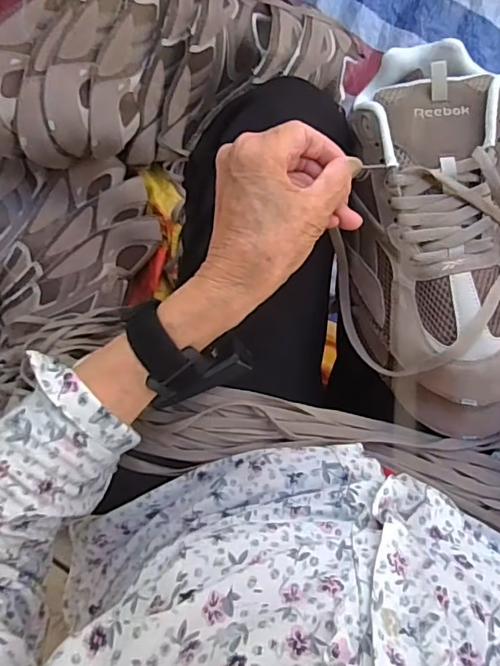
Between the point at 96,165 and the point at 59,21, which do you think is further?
the point at 96,165

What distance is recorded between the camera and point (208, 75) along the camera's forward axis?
68.4 centimetres

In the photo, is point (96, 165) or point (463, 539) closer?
point (463, 539)

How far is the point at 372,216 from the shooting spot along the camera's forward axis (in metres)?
0.361

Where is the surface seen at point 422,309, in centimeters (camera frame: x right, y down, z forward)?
(12.1, -1.7, 34.5)

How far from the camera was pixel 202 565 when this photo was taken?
0.281m

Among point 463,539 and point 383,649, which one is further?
point 463,539

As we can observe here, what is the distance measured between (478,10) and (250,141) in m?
0.675

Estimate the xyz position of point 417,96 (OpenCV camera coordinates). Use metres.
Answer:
(0.117, -0.165, 0.338)

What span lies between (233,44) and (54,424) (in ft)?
1.856

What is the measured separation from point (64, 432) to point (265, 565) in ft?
0.423

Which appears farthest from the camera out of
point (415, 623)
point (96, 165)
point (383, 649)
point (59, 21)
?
point (96, 165)

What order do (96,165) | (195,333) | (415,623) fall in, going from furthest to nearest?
(96,165), (195,333), (415,623)

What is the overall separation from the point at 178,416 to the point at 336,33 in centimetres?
56.7

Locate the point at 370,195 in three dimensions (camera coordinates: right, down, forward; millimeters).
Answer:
(88, -100, 359)

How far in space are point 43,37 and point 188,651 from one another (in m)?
0.659

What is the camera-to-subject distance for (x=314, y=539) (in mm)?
298

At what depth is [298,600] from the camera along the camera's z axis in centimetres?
25.6

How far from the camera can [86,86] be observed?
638 millimetres

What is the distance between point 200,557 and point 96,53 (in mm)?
606

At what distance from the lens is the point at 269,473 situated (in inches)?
13.95

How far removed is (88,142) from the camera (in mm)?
651

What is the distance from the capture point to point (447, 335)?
1.079 ft
